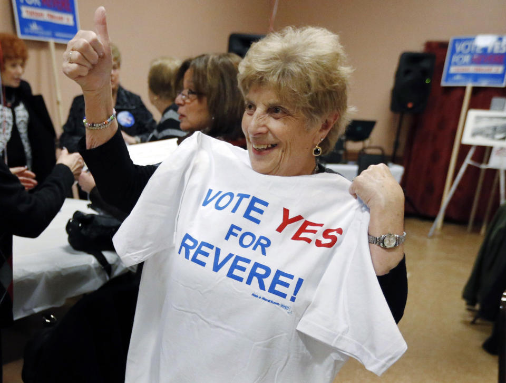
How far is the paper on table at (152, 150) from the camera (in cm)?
111.8
